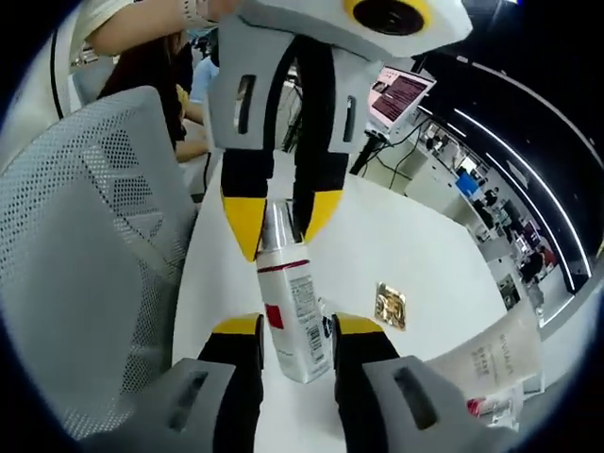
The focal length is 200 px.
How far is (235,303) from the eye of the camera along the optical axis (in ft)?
0.599

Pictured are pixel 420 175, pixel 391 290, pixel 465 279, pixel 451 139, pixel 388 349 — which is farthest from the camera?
pixel 451 139

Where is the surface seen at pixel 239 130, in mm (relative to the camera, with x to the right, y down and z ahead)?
(-26, -41, 75)

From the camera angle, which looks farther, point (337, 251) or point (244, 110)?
point (337, 251)

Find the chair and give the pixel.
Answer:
[85,245]

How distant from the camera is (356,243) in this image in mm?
321

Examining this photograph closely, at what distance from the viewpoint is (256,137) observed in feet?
0.254

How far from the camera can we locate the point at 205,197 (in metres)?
0.259

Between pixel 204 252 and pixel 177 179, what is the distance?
0.299ft

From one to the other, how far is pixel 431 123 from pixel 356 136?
18.447ft

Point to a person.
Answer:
(152, 45)

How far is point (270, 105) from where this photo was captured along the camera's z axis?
0.074m

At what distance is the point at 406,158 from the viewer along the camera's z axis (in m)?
2.968

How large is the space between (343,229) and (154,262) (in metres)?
0.280

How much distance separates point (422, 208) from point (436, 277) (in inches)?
13.13

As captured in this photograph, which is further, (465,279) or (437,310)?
(465,279)

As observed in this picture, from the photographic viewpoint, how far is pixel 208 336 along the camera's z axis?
0.149 m

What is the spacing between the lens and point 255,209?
9.4cm

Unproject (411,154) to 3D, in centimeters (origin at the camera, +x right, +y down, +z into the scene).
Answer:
(192.7, -125.8, 289.6)
